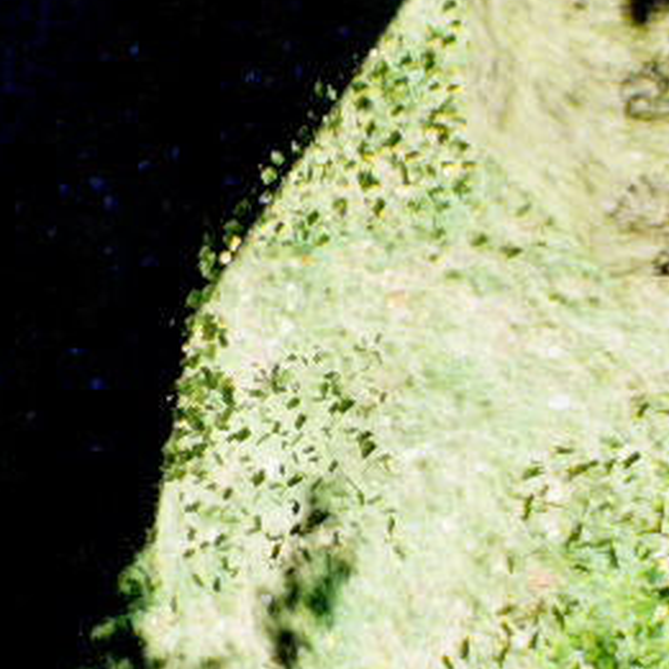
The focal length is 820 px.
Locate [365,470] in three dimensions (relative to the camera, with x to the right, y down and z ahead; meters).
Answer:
(0.16, 0.74, 4.35)

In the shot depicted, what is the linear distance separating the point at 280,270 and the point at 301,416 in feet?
3.87

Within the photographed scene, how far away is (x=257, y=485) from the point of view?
15.0 ft

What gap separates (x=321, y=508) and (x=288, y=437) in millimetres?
506

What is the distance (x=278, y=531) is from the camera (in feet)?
14.9

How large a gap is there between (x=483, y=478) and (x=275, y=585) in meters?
1.33

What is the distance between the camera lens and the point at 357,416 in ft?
15.1

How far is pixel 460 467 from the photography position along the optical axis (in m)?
4.20

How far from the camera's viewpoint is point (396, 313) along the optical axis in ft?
16.1

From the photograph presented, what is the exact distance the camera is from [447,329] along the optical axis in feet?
15.5

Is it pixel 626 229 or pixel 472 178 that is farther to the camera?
pixel 472 178

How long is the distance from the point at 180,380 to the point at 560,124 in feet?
8.94

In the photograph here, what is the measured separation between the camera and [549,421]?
13.7ft

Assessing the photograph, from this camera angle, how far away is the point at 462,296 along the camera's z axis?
4.80 meters

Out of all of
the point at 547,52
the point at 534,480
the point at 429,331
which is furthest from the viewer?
the point at 429,331

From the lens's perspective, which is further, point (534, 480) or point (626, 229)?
point (626, 229)

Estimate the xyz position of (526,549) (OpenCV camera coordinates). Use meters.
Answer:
(0.91, 1.03, 3.84)

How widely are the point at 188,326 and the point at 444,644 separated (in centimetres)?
267

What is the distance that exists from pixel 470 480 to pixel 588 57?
2.07 metres

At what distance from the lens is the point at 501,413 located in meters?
4.29

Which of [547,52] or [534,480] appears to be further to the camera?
[547,52]

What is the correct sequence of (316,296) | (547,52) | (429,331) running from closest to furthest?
(547,52) < (429,331) < (316,296)

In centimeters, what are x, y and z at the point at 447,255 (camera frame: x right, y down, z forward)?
(66, -45, 501)
